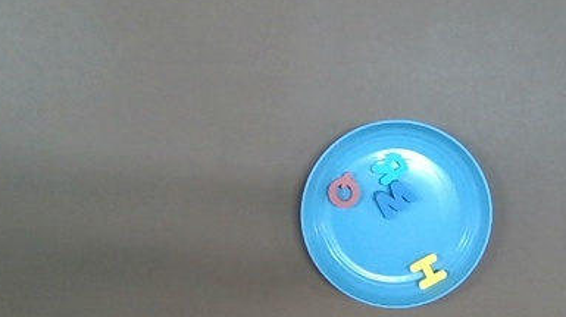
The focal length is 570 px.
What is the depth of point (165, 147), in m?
0.60
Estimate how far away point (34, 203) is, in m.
0.61
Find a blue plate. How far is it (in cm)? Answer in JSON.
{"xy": [371, 248], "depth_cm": 60.7}
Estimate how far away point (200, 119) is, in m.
0.60
